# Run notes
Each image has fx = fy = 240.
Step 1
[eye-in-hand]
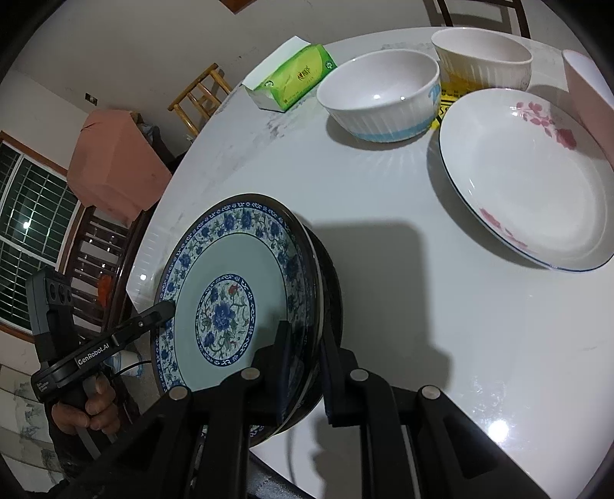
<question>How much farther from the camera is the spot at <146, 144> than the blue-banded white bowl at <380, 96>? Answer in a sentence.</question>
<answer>The extra depth of the spot at <146, 144> over the blue-banded white bowl at <380, 96> is 1323 mm.</answer>
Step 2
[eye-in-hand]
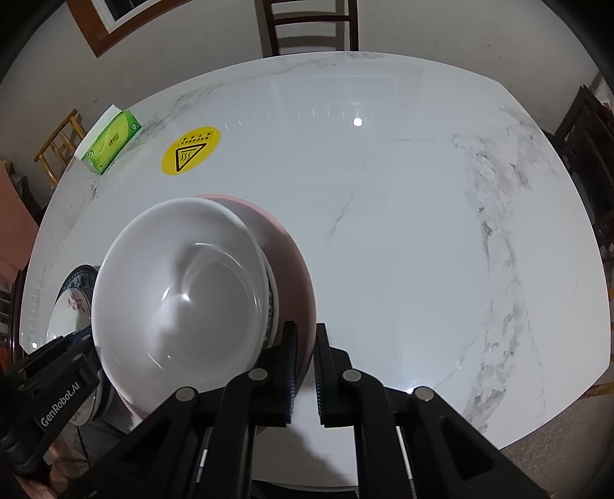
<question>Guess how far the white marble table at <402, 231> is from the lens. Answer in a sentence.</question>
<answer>Measured from the camera, the white marble table at <402, 231> is 201 mm away.</answer>
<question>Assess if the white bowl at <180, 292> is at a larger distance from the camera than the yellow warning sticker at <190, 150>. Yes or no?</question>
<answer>No</answer>
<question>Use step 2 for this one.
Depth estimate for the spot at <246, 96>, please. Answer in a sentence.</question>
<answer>The distance from the camera to the spot at <246, 96> is 314 mm.</answer>
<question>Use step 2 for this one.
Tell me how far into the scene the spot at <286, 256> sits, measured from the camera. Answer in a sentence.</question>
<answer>The spot at <286, 256> lies at roughly 121 mm from the camera.</answer>
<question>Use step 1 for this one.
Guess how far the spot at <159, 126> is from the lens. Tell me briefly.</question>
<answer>The spot at <159, 126> sits 1639 mm from the camera.</answer>
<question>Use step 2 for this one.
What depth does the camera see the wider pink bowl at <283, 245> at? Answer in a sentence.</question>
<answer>The range from the camera to the wider pink bowl at <283, 245> is 122 mm.</answer>
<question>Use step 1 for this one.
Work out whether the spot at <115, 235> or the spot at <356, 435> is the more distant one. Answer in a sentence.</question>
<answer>In terms of distance to the camera, between the spot at <115, 235> and the spot at <356, 435> the larger belongs to the spot at <115, 235>.</answer>
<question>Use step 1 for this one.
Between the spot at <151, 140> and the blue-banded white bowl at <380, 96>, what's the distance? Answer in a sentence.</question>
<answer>A string stretched from the spot at <151, 140> to the blue-banded white bowl at <380, 96> would measure 2303 mm.</answer>
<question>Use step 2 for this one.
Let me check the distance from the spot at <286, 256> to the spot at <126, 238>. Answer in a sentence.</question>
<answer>A straight line from the spot at <286, 256> to the spot at <126, 238> would be 101 mm long.</answer>
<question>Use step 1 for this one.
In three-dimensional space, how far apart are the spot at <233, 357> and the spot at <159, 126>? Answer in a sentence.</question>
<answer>Between the spot at <233, 357> and the spot at <159, 126>, the distance is 2414 mm.</answer>
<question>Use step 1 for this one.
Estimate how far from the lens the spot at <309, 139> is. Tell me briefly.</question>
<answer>The spot at <309, 139> is at a depth of 254 mm.</answer>
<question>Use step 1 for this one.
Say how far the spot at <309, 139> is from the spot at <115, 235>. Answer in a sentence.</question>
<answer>The actual distance between the spot at <309, 139> and the spot at <115, 235> is close to 2821 mm.</answer>
